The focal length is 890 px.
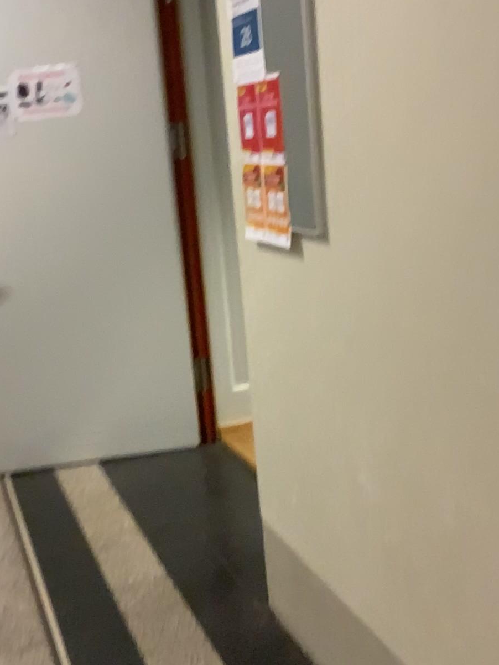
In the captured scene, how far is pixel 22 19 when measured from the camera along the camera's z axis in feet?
12.0

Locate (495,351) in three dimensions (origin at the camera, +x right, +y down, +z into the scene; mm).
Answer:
(408, 30, 1505)

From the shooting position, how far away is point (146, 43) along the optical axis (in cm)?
377

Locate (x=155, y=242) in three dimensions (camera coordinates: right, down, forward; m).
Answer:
(-0.42, -0.40, 3.99)

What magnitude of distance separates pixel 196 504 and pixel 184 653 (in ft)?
3.36

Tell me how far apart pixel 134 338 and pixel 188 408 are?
17.1 inches

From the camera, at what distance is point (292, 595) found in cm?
258

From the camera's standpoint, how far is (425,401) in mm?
1755

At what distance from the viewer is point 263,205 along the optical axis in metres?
2.37

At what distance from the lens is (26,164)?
3.81m

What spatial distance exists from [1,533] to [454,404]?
229 centimetres

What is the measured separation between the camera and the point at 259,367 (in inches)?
104

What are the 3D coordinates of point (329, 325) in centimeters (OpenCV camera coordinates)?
(19, -2, 212)

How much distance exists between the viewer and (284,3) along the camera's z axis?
2.04m

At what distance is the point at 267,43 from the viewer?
7.03 feet

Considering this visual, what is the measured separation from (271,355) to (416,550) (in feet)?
2.64

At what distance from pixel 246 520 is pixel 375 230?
69.8 inches
